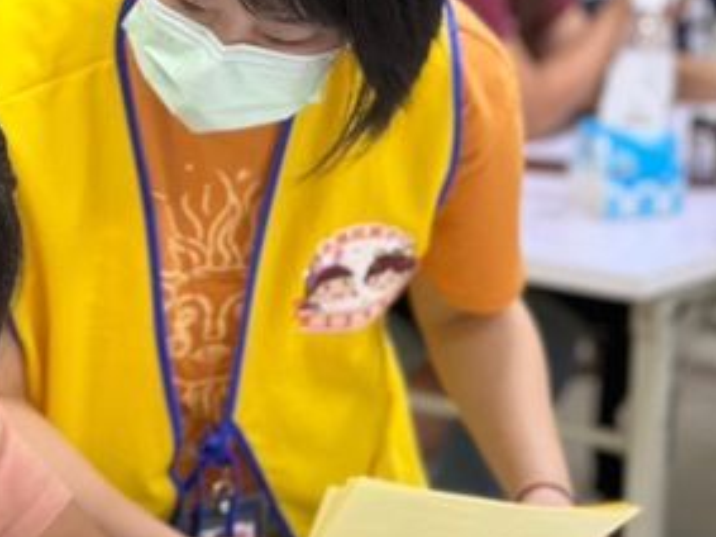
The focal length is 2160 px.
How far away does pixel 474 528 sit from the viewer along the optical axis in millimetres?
1524

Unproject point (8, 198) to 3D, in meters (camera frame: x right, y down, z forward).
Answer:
(-0.21, -0.04, 1.30)

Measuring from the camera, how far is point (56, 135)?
1597mm

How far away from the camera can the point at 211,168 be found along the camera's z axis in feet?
5.47

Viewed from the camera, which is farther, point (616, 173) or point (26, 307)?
point (616, 173)

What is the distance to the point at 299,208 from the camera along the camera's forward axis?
1695mm

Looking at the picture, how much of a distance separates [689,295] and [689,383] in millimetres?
2355

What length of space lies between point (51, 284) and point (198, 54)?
0.23m

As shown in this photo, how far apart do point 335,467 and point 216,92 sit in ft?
1.29

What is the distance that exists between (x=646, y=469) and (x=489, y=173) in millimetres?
1155

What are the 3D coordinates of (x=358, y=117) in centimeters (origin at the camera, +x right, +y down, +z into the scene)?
(0, -11, 159)

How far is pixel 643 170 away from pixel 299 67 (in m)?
1.54

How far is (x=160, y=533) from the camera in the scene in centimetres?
162

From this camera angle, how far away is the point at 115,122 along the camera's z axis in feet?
5.31

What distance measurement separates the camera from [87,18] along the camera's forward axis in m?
1.61

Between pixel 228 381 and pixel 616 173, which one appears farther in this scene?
pixel 616 173

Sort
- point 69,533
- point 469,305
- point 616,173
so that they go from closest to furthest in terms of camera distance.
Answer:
point 69,533, point 469,305, point 616,173

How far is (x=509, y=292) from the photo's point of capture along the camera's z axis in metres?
1.84

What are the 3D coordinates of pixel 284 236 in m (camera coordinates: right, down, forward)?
(-0.06, -0.02, 1.69)

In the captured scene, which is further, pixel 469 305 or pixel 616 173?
pixel 616 173

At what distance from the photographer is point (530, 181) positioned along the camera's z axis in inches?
128

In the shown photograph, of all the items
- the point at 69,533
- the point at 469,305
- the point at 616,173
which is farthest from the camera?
the point at 616,173

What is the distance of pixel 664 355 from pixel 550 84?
77cm
